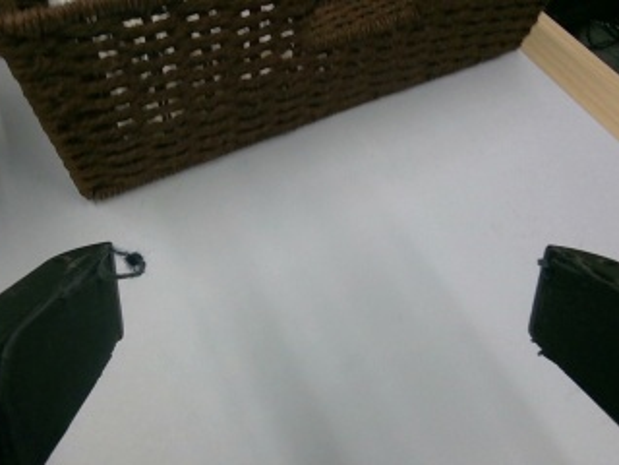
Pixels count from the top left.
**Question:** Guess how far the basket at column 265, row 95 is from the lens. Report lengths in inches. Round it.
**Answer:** 10 in

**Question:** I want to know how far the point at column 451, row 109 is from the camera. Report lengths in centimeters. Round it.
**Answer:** 33 cm

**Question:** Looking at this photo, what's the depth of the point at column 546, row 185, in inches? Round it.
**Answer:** 12 in

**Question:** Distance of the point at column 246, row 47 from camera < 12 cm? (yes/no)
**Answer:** No

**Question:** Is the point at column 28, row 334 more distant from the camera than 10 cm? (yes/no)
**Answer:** No

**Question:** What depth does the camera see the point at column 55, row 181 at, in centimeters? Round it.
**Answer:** 26 cm

